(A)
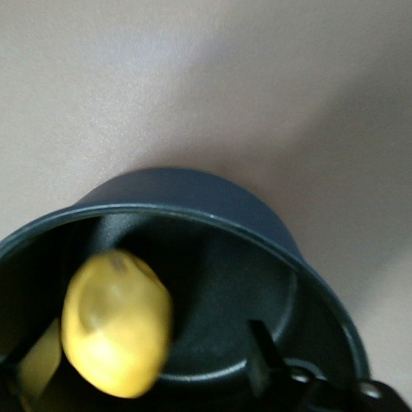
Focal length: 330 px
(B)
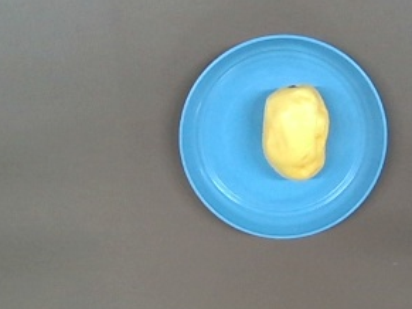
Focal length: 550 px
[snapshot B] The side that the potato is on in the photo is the right.
